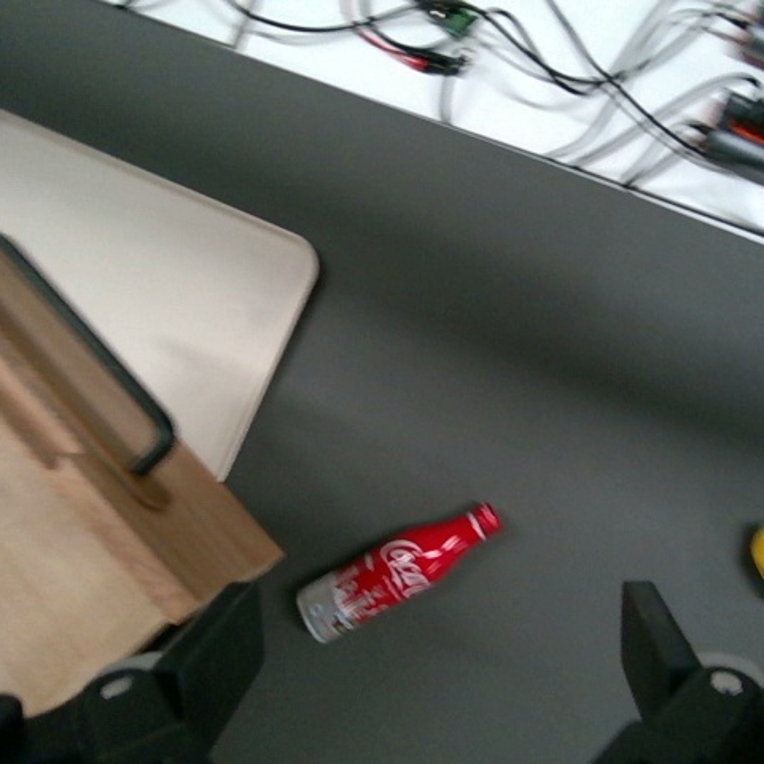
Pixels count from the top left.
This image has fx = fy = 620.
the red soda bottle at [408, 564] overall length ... 19.3 cm
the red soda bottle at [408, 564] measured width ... 5.2 cm
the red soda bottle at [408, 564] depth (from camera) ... 54.3 cm
